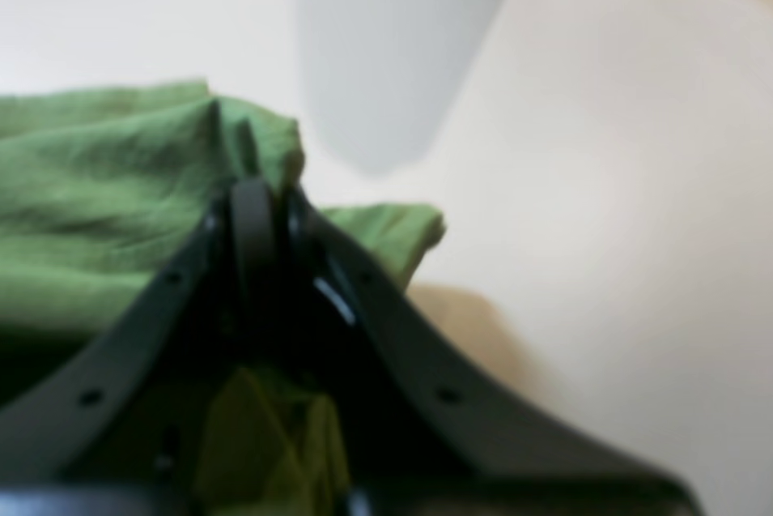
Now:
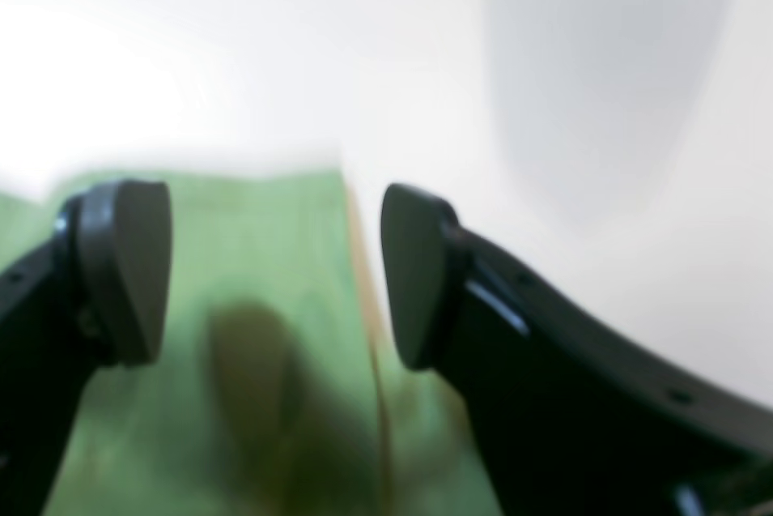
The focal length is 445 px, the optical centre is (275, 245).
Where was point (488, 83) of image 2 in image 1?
[300, 78]
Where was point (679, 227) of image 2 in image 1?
[449, 172]
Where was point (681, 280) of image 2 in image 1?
[453, 209]
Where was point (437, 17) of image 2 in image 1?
[259, 34]
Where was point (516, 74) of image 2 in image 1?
[320, 72]
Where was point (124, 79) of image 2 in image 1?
[3, 81]
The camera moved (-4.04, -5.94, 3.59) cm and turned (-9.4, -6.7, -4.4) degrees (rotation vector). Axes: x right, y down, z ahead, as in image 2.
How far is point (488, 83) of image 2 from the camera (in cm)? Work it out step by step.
Match in image 1: (300, 78)
Lens distortion: small
Corrected for the turn = (300, 78) rotated by (9.4, 6.7, 4.4) degrees = (374, -10)
Parallax in x = 374 − 488 = -114 px
Pixels from centre = 374 − 275 = 99 px
Depth = (focal length × move right − pixels from centre × move ahead) / parallax = (445 × (-4.04) − 99 × 3.59) / (-114) = (-1797.8 − 355.41) / (-114) = -2153.21 / (-114) = 18.9 cm
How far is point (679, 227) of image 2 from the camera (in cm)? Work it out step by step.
Match in image 1: (449, 172)
Lens distortion: small
Corrected for the turn = (449, 172) rotated by (9.4, 6.7, 4.4) degrees = (530, 105)
Parallax in x = 530 − 679 = -149 px
Pixels from centre = 530 − 275 = 255 px
Depth = (focal length × move right − pixels from centre × move ahead) / parallax = (445 × (-4.04) − 255 × 3.59) / (-149) = (-1797.8 − 915.45) / (-149) = -2713.25 / (-149) = 18.2 cm
